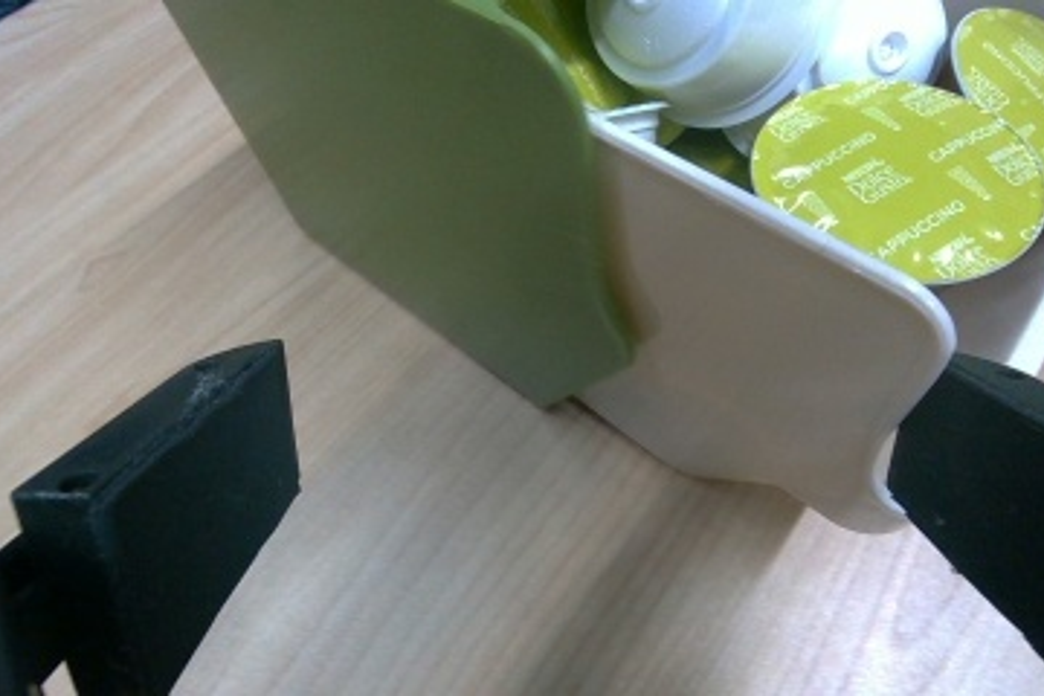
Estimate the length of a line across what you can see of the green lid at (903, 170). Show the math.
Physical size ≈ 5.2 cm
Edge pixels: (783, 107), (1033, 238)
Size in pixels = √((1033 - 783)² + (238 - 107)²) = 282 px
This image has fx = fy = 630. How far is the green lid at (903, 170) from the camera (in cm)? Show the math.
Distance from the camera = focal length · physical size / size in pixels = 630 · 5.2 / 282 = 11.6 cm
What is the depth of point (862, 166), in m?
0.123
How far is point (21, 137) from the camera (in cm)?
27.8
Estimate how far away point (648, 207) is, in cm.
9.2
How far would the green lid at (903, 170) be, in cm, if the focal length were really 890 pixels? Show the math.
Distance from the camera = focal length · physical size / size in pixels = 890 · 5.2 / 282 = 16.4 cm
